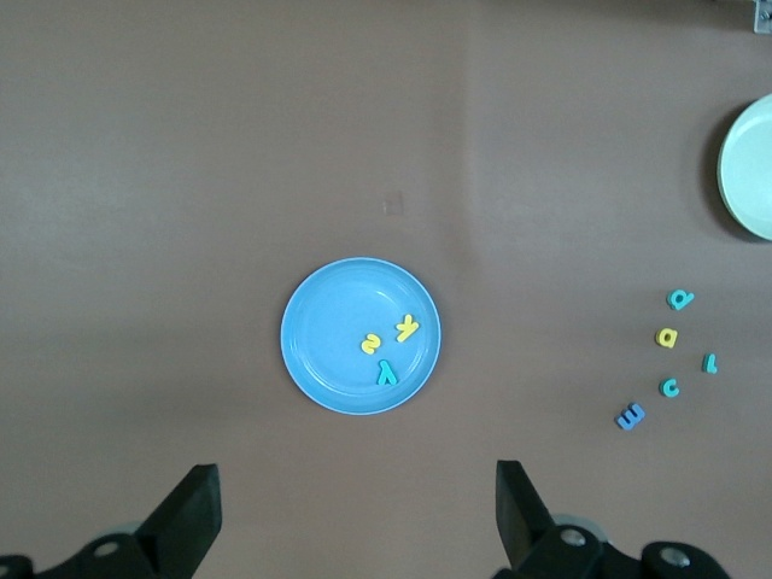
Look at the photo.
- What's the left-right and up-down distance between where the gripper is pointing and the blue plate at pixel column 355, row 298 (cm)? Leave out the unit. Use signs: + is left and up.
= 3.5, 2.0
- What is the projected distance from the fingertips to the blue plate at pixel column 355, row 298 along the approach direction (cm)? Leave out the unit.
= 43.5
